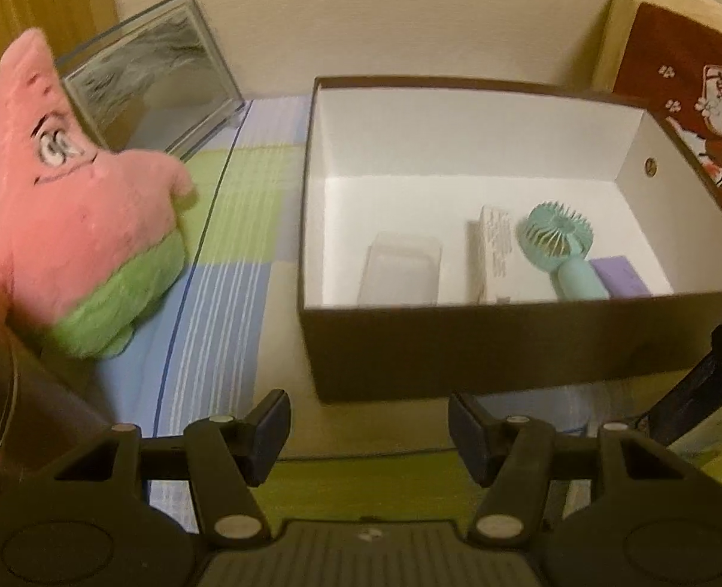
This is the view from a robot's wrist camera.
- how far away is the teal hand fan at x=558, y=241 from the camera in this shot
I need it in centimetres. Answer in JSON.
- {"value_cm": 35.3}
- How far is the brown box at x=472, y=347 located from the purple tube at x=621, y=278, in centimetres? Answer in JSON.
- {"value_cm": 21.4}
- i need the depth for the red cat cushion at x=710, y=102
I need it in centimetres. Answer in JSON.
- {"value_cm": 33.2}
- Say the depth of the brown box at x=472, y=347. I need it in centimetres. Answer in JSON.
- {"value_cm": 24.4}
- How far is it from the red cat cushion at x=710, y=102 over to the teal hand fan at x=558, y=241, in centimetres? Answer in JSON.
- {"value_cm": 25.6}
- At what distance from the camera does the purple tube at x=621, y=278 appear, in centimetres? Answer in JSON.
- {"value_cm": 35.9}
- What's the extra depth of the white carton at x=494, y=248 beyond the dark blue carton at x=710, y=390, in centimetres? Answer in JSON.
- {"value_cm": 14.1}
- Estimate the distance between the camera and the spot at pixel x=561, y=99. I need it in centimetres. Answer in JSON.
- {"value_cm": 36.5}
